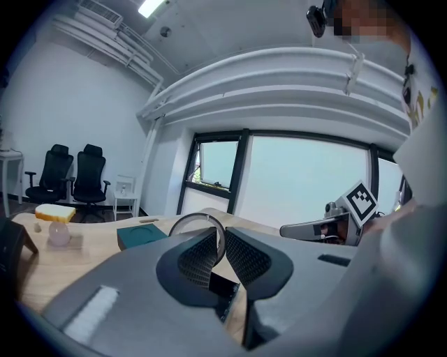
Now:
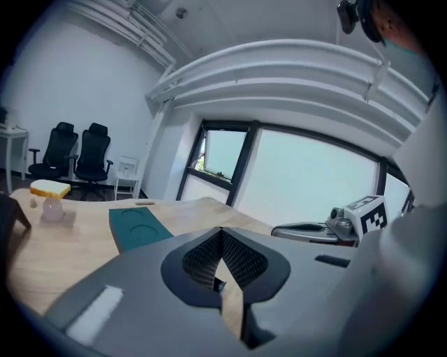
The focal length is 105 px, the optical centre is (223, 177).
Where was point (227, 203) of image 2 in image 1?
[228, 212]
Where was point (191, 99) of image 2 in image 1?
[182, 114]
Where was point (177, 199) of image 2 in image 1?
[177, 213]
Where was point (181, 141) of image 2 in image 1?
[176, 156]
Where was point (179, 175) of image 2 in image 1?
[177, 189]
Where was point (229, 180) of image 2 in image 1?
[227, 188]
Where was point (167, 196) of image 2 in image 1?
[167, 212]
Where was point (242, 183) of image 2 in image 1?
[240, 190]
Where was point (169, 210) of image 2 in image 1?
[173, 224]
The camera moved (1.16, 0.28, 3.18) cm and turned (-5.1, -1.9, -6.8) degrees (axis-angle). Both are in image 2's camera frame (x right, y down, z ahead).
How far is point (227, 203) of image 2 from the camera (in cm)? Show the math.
Match in image 1: (228, 212)
Lens distortion: small
Without the rotation = (228, 212) rotated by (5.1, 1.9, 6.8) degrees = (228, 202)
Shift in x = 228 - 227 = 1 px, too small to triangulate
Depth ≈ 129.9 cm
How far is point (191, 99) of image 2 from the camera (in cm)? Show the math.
Match in image 1: (182, 114)
Lens distortion: too large to triangulate
Depth ≈ 149.9 cm
